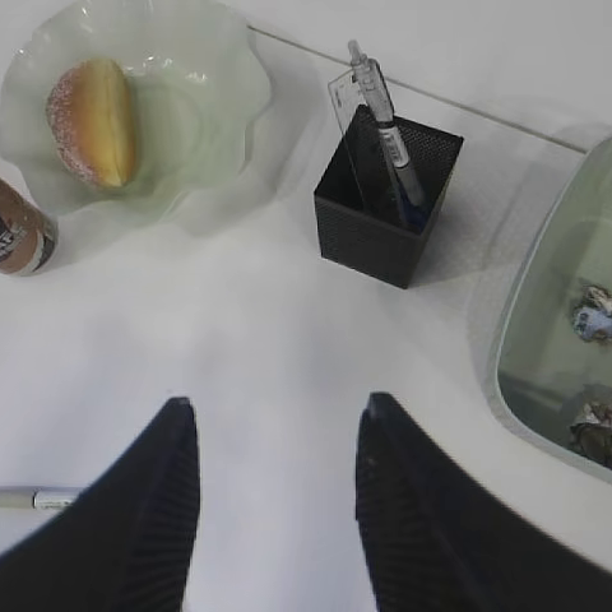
[INFO] the pen at pixel (388, 123) position wrt fingertips: Right by 7.8 centimeters, up by 0.1 centimeters, forward by 29.9 centimeters.
